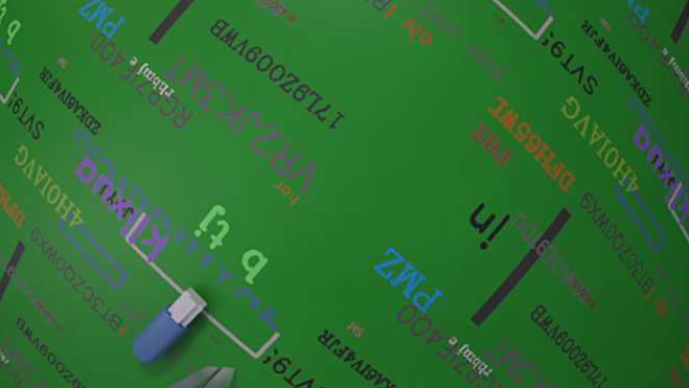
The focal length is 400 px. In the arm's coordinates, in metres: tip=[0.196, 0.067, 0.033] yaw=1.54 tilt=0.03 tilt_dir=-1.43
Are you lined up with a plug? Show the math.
Plug: pixel (167, 327)
Going straight down, the gripper lands at: (251, 324)
Error right in the image ≈ -0.039 m
Error up in the image ≈ 0.000 m
Image right, in the arm's axes = (cos(yaw), sin(yaw)) = (cos(1.54), sin(1.54)) = (0.031, 1.000)
Image up, in the arm's axes = (-sin(yaw), cos(yaw)) = (-1.000, 0.031)
Move = error right × image right + error up × image up = -0.039 × (0.031, 1.000) + 0.000 × (-1.000, 0.031) = (-0.001, -0.039) m
Target = tip + move = (0.196, 0.067) + (-0.001, -0.039) = (0.195, 0.028) m
Distance to move = √((-0.001)² + (-0.039)²) = 0.039 m
Lined up (within 0.02 m)? 0.039 ≥ 0.02, so no
